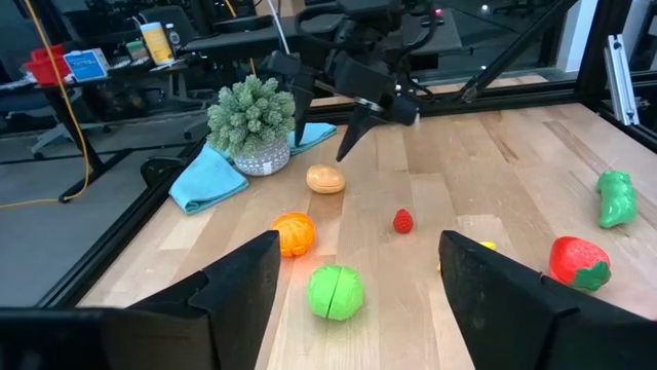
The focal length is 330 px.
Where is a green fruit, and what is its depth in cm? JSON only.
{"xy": [336, 291], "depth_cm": 28.3}
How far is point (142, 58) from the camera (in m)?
1.97
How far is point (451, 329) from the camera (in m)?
0.28
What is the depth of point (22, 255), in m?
1.89
